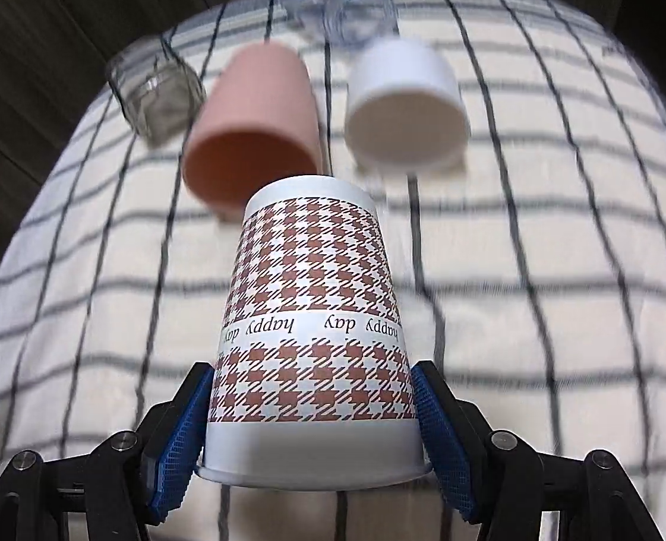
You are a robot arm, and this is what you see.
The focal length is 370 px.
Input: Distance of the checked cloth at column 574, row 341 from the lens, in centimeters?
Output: The depth is 15.6 centimeters.
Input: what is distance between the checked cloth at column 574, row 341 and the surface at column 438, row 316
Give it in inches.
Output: I get 3.0 inches.
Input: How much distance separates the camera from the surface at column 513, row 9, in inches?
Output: I'd estimate 10.3 inches.
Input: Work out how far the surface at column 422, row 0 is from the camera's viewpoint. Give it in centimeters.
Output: About 28.3 centimeters from the camera.
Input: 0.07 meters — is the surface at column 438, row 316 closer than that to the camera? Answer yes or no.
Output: no
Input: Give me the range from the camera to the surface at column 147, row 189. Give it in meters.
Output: It's 0.241 meters away.
